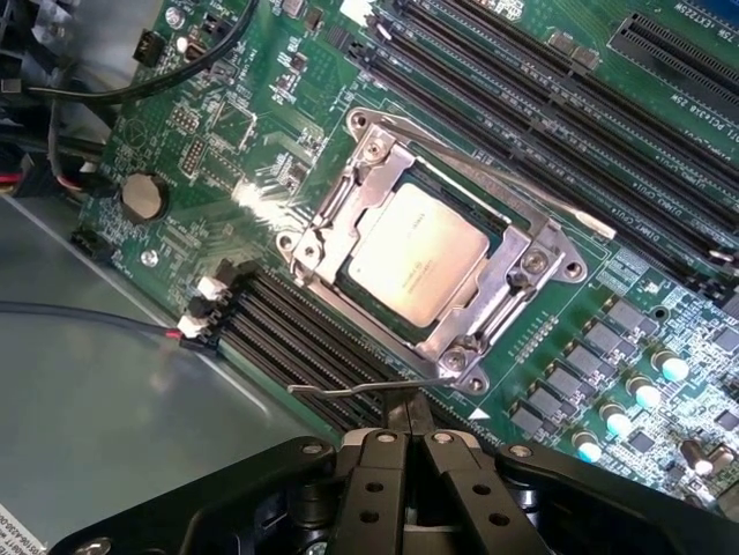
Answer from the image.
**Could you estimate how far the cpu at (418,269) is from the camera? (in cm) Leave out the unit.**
16.6

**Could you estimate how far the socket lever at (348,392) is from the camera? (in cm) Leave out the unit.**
19.0

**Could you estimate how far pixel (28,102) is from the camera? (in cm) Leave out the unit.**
16.4

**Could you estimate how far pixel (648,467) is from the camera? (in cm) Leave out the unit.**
16.5

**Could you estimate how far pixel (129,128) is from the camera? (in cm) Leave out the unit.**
19.8

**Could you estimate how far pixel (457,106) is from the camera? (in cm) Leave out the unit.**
15.7

